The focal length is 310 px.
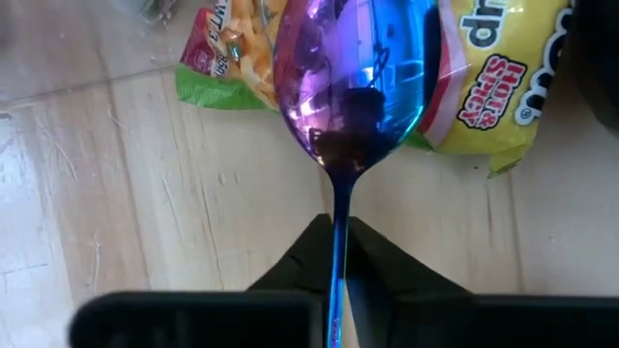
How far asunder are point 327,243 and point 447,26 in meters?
0.064

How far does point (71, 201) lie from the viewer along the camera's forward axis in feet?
0.433

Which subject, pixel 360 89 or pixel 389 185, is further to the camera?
pixel 389 185

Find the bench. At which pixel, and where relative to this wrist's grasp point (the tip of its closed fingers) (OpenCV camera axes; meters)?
(145, 193), offset (-0.078, -0.011, 0.020)

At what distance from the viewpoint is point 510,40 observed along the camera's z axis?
79 mm

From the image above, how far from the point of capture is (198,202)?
128mm

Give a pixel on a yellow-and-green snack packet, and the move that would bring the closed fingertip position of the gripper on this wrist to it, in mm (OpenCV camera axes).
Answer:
(488,82), offset (37, -43, -27)

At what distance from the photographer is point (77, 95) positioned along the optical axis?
12.9cm

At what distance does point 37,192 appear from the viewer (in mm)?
133

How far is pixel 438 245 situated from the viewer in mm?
123

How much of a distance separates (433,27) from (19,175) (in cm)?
16.7

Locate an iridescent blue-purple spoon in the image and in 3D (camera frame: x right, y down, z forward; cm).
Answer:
(350, 72), at (1.0, -2.5, 7.5)

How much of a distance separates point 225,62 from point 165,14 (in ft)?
0.195

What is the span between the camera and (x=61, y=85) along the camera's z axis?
0.129 meters

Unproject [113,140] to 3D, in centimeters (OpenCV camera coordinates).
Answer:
(-8.1, -1.5, 12.9)

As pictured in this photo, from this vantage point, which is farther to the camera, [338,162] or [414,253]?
[414,253]

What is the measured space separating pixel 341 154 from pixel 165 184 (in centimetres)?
8.3

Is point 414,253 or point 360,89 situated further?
point 414,253

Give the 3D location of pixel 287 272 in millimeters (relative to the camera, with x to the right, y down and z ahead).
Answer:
(-5, 20, 66)

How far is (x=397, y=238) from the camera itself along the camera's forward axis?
0.124 metres
